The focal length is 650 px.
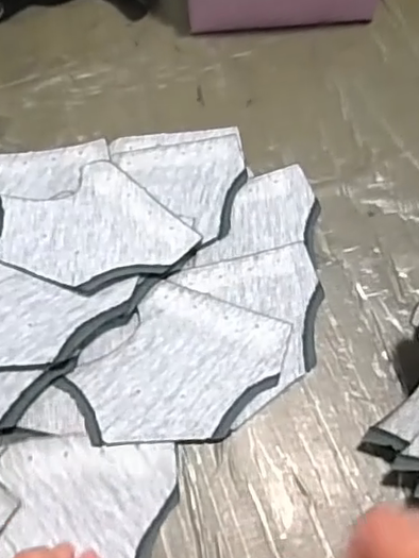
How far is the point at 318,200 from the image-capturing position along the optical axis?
1.582 feet

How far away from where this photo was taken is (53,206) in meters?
0.464

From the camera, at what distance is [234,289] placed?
0.449 meters

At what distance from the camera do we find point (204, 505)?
0.393 meters

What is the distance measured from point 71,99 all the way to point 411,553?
41.1 cm

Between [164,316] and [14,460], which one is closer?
[14,460]

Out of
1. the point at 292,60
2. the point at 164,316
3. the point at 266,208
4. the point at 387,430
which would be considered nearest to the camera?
the point at 387,430

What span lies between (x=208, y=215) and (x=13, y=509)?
0.746ft

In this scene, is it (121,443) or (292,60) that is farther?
(292,60)

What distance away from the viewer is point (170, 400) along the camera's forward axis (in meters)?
0.413

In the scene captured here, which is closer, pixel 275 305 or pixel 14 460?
pixel 14 460

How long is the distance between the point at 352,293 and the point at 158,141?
18.8 cm

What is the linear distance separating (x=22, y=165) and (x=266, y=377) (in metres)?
0.245

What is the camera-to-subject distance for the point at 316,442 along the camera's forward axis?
0.410 metres

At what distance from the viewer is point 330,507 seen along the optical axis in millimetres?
394

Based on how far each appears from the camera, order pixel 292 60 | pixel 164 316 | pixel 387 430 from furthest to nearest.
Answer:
1. pixel 292 60
2. pixel 164 316
3. pixel 387 430

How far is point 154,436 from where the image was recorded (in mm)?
404

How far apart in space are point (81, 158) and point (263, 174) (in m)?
0.141

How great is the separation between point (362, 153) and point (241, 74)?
0.405 feet

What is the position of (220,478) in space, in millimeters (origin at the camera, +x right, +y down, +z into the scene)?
(7, 118, 399)

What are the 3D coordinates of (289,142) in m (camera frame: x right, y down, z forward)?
(0.064, -0.109, 0.515)

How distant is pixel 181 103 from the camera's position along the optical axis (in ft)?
1.734

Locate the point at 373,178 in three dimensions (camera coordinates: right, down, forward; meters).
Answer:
(0.125, -0.078, 0.497)
